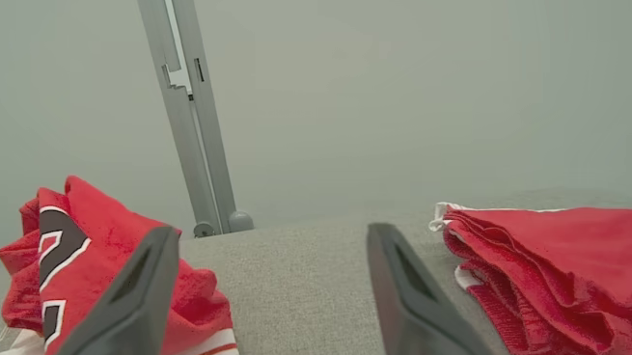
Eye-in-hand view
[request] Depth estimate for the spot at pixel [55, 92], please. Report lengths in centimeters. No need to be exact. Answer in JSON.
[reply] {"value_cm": 59}
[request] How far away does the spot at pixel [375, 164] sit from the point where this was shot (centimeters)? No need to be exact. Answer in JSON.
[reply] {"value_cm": 66}
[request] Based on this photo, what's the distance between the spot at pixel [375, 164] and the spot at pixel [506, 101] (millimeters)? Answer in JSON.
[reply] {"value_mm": 183}
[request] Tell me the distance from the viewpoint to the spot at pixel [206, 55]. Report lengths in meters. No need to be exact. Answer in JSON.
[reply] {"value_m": 0.59}
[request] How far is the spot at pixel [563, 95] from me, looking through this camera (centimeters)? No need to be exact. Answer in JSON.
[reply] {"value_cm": 66}
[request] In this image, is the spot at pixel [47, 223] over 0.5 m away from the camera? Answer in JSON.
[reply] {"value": false}
